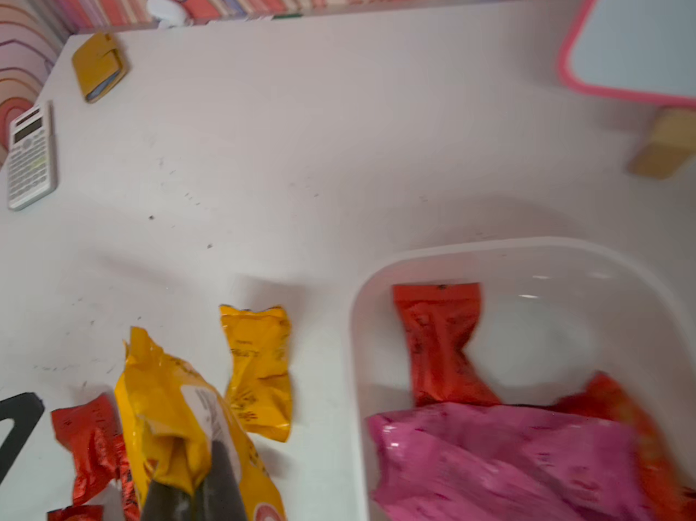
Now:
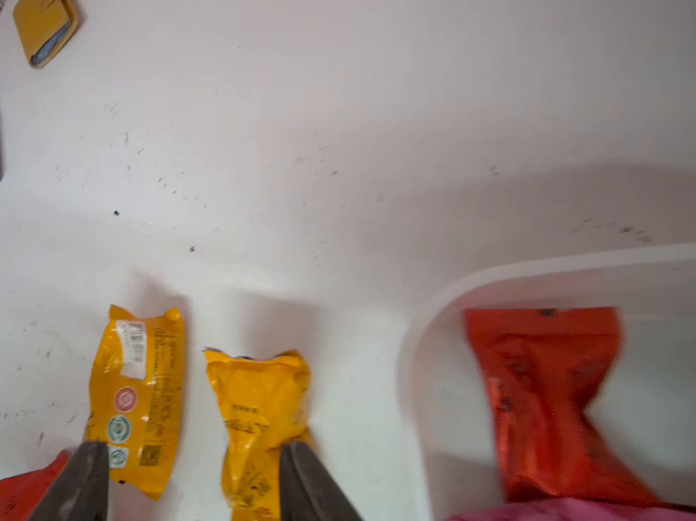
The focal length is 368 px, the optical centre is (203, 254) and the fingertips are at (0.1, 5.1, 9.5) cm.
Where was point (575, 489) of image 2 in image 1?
[452, 396]
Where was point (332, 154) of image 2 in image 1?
[315, 182]
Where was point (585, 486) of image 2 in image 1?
[458, 394]
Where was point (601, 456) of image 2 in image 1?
[469, 376]
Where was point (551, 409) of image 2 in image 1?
[440, 346]
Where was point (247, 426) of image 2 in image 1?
[244, 352]
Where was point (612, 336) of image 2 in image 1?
[476, 300]
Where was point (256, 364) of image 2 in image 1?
[254, 315]
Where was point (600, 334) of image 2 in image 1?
[469, 299]
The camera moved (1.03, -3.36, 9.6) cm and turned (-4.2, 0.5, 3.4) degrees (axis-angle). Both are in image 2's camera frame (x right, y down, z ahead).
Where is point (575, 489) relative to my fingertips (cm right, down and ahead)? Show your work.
Match in image 1: (452, 396)
Lens distortion: small
Without the rotation = (452, 396) rotated by (4.2, -0.5, -3.4) degrees = (449, 351)
Shift in y = 351 - 489 = -138 px
Pixels from centre = 351 - 254 = 97 px
Depth = (focal length · move down - pixels from centre · move ahead) / shift = (368 · (-3.36) - 97 · 9.6) / (-138) = (-1236.48 - 931.2) / (-138) = -2167.68 / (-138) = 15.7 cm
Right of the camera ≈ 16.0 cm
Down from the camera ≈ 9.4 cm
Offset = (right, down, depth) - fingertips = (16.0, 9.4, 15.7) - (0.1, 5.1, 9.5) = (15.9, 4.3, 6.2) cm
Between the fingers? no
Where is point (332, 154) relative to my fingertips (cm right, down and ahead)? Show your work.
Match in image 1: (315, 182)
Lens distortion: small
Without the rotation = (315, 182) rotated by (4.2, -0.5, -3.4) degrees = (308, 147)
Shift in x = 308 - 332 = -24 px
Pixels from centre = 308 - 203 = 105 px
Depth = (focal length · move right - pixels from centre · move ahead) / shift = (368 · 1.03 - 105 · 9.6) / (-24) = (379.04 - 1008) / (-24) = -628.96 / (-24) = 26.2 cm
Right of the camera ≈ 9.3 cm
Down from the camera ≈ -6.7 cm
Offset = (right, down, depth) - fingertips = (9.3, -6.7, 26.2) - (0.1, 5.1, 9.5) = (9.2, -11.8, 16.7) cm
Between the fingers? no
